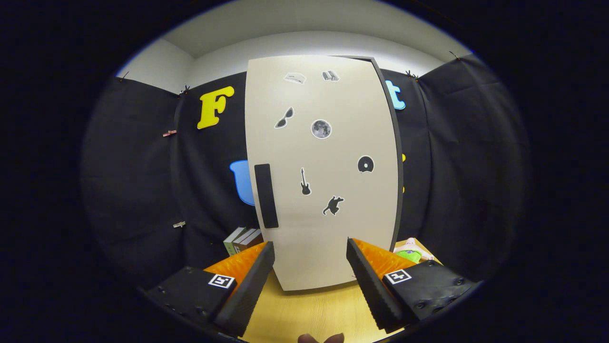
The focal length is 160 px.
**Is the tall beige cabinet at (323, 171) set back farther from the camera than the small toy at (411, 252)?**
nope

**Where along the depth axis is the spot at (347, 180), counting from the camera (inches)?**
Relative to the camera, the spot at (347, 180) sits at a depth of 12 in.

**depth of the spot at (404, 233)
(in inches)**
The z-distance from the camera to the spot at (404, 233) is 35 in.

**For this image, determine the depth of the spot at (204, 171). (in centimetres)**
The spot at (204, 171) appears at a camera distance of 74 cm.

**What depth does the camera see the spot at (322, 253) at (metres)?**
The spot at (322, 253) lies at roughly 0.34 m from the camera.

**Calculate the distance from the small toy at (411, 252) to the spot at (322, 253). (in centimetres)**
A straight line from the small toy at (411, 252) to the spot at (322, 253) would be 45 cm long.

